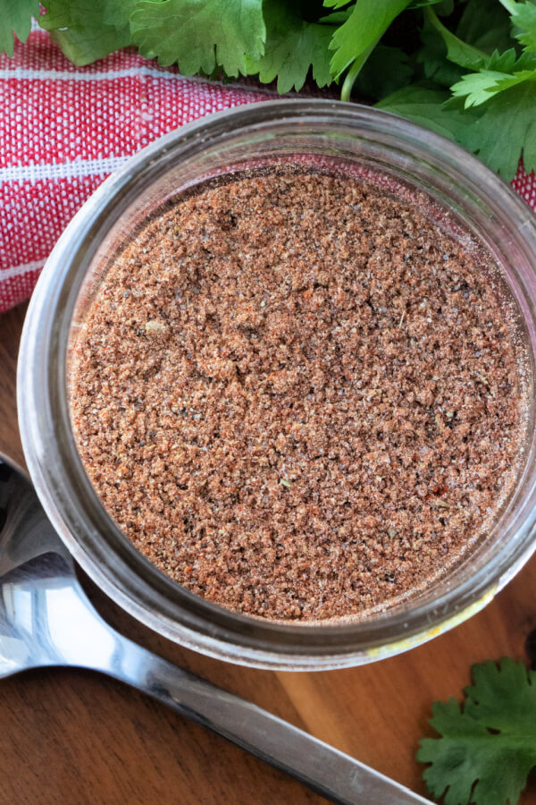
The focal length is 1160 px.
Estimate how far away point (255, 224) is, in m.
0.169
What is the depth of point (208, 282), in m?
0.167
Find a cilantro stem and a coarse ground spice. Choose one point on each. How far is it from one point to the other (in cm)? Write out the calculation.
Cilantro stem: pixel (355, 72), depth ~ 16.8 cm
Coarse ground spice: pixel (302, 394), depth ~ 16.6 cm
Gap across the image ~ 4.7 cm
Depth gap = 16.8 - 16.6 = 0.2 cm
Distance = sqrt(gap across the image**2 + depth gap**2) = sqrt(4.7**2 + 0.2**2) = 4.7 cm
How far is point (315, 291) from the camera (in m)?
0.168
